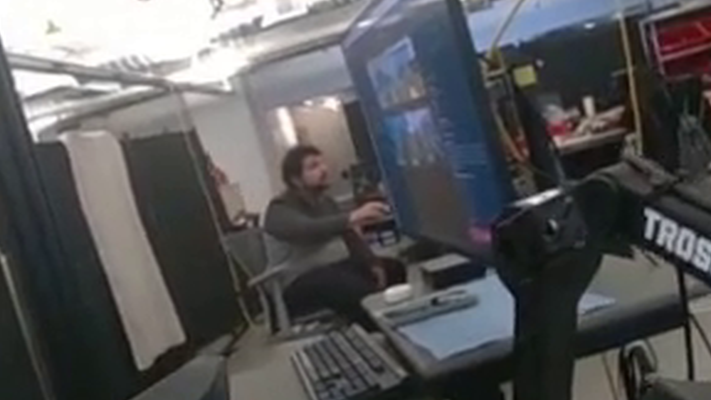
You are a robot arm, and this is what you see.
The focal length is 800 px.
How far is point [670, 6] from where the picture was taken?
About 527.5 cm
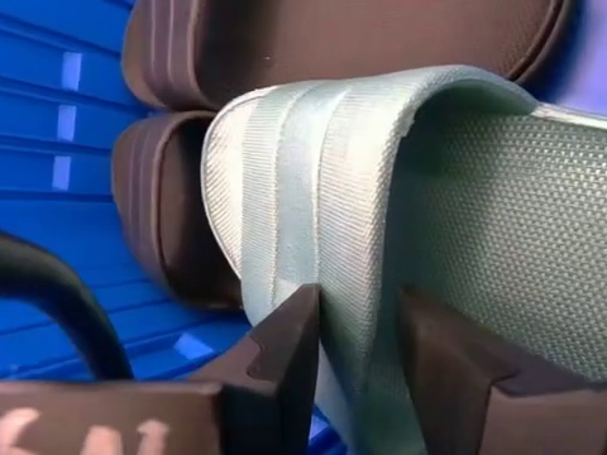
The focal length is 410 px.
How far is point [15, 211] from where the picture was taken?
About 23.5 cm
